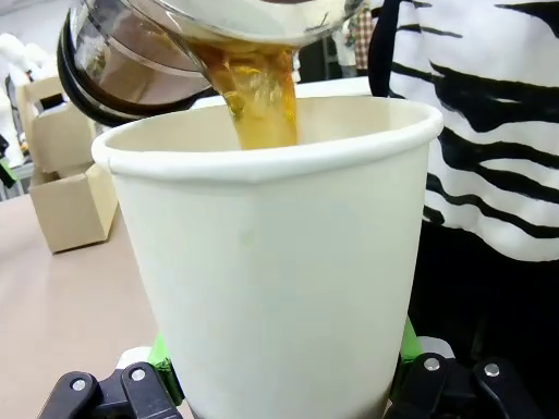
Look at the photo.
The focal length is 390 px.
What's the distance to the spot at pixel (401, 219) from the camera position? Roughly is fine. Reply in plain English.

The camera is separated from the spot at pixel (401, 219) by 0.07 meters.

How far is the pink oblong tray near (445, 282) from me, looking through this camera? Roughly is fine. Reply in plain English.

This photo doesn't show any pink oblong tray.

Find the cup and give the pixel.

(272, 286)

